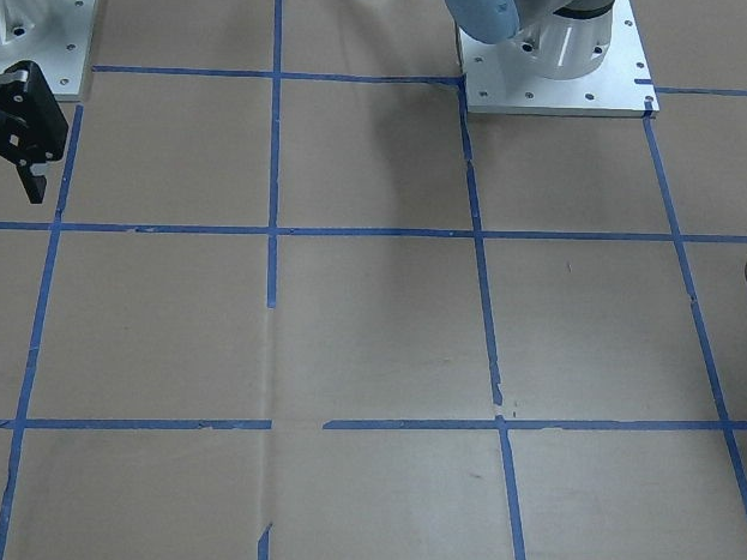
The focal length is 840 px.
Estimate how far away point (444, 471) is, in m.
0.837
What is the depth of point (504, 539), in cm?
80.7
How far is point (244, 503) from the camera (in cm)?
81.4
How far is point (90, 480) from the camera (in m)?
0.822
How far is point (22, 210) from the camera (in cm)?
96.6
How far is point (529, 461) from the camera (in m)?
0.848
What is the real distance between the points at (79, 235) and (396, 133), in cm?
40.4
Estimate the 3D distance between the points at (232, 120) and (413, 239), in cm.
27.7
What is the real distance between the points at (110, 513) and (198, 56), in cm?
60.4
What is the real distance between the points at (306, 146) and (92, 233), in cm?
27.8
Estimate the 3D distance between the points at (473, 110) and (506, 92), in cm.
5.0
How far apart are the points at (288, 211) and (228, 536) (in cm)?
38.3
